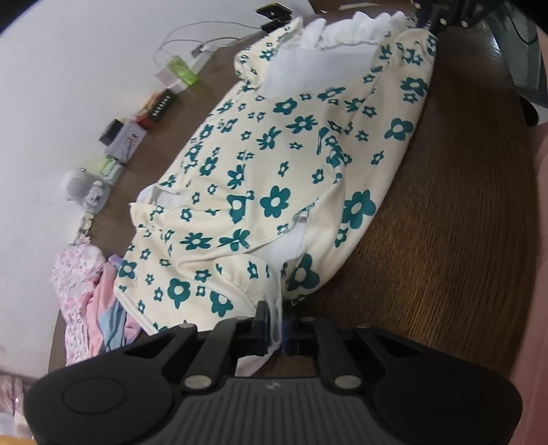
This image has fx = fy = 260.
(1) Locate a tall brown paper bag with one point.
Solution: I can't spot any tall brown paper bag.
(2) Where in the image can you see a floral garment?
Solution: <274, 171>
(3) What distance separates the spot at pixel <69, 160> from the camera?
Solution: 47.3 cm.
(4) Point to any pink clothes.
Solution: <85, 291>
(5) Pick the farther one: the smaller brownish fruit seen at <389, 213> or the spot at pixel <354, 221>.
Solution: The camera can't see the smaller brownish fruit from here.
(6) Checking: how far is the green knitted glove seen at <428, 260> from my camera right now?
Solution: This photo doesn't show any green knitted glove.
